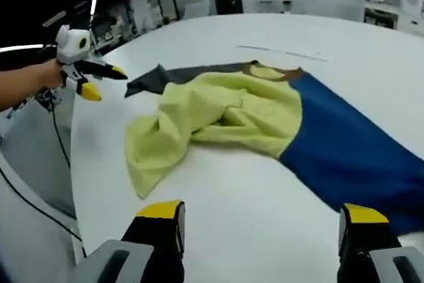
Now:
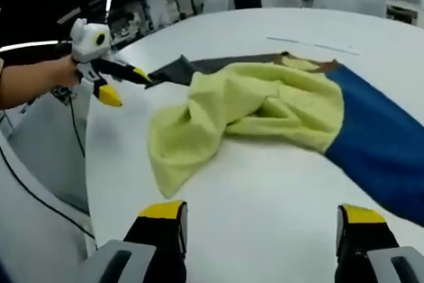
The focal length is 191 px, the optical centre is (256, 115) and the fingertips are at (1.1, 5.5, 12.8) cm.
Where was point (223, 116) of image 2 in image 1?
[188, 126]
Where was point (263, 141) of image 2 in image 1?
[223, 148]
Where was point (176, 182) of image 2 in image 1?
[148, 185]
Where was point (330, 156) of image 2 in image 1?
[284, 161]
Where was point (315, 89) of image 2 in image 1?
[277, 98]
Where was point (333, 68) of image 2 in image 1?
[298, 76]
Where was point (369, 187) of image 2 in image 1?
[321, 191]
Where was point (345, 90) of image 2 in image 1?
[305, 98]
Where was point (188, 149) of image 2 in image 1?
[159, 154]
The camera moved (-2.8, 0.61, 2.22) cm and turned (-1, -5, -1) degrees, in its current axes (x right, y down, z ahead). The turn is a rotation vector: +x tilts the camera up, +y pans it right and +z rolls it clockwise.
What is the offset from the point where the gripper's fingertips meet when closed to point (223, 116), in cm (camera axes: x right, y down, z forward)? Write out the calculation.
Same point in image 1: (188, 126)
Lens distortion: too large to triangulate
Depth ~ 21.5 cm
Right of the camera = (x - centre x) * depth / focal length = (223 - 256) * 21.5 / 191 = -3.7 cm
Down from the camera = (y - centre y) * depth / focal length = (116 - 115) * 21.5 / 191 = 0.1 cm
From the fingertips = (right, down, depth) - fingertips = (-3.7, 0.1, 21.5) - (1.1, 5.5, 12.8) = (-4.8, -5.4, 8.7) cm
Would closing now pinch that exact spot? no
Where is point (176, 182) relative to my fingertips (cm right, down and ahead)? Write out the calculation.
Same point in image 1: (148, 185)
Lens distortion: too large to triangulate
Depth ~ 18.7 cm
Right of the camera ~ -8.8 cm
Down from the camera ~ 7.3 cm
From the fingertips = (right, down, depth) - fingertips = (-8.8, 7.3, 18.7) - (1.1, 5.5, 12.8) = (-9.9, 1.8, 5.9) cm
Would closing now pinch that exact spot? no
